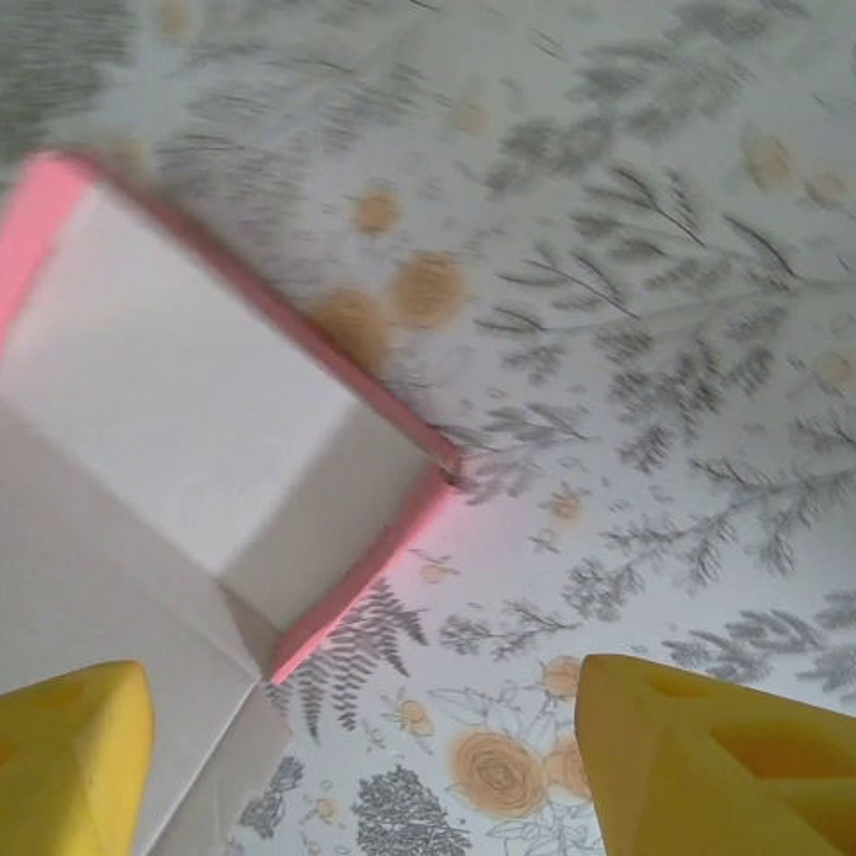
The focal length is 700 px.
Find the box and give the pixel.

[175, 395]

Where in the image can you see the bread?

not in this picture

